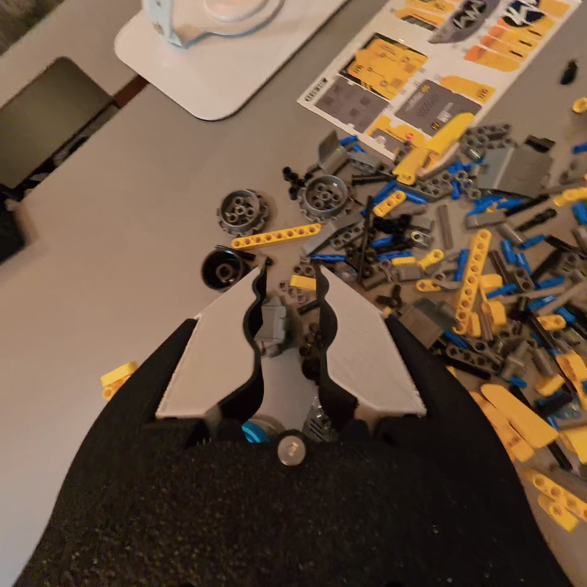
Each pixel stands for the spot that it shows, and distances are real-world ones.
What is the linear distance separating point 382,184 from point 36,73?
1.233 feet

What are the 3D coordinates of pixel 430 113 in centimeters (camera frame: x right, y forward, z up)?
(10.6, 19.1, 14.0)

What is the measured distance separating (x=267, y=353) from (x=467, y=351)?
0.402 feet

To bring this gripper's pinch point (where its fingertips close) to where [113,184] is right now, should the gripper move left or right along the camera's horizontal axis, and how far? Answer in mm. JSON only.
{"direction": "left", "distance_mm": 159}

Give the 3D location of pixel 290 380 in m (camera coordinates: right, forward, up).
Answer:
(-0.002, 0.167, -0.059)

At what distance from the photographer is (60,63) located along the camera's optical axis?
0.256 m

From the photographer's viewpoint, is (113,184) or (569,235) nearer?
(569,235)

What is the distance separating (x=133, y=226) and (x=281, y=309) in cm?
14.9

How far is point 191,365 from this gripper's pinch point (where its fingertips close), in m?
0.091

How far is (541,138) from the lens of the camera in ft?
0.558

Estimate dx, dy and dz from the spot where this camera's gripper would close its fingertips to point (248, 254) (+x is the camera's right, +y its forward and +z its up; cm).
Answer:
(-3.3, 2.9, 1.4)

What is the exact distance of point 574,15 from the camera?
0.191m

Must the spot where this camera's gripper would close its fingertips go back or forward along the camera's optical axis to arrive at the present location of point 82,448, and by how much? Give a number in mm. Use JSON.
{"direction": "back", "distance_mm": 97}

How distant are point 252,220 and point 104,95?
0.218 meters

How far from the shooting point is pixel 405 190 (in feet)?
0.583

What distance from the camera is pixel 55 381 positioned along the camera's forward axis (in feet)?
0.615

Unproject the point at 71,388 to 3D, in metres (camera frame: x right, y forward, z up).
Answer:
(-0.166, 0.184, -0.071)

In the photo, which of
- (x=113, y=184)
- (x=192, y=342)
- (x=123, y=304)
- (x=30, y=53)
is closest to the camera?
(x=192, y=342)

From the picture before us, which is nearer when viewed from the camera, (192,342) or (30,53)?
(192,342)

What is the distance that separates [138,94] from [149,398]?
0.296m

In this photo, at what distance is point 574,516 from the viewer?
12.7cm

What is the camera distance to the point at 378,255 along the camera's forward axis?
17.2 centimetres

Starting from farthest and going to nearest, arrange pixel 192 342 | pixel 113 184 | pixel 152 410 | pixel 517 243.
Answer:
pixel 113 184, pixel 517 243, pixel 192 342, pixel 152 410

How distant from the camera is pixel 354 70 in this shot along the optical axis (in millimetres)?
208

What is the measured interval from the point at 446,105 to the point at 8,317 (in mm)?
391

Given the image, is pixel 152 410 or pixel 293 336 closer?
pixel 152 410

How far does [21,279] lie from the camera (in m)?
0.209
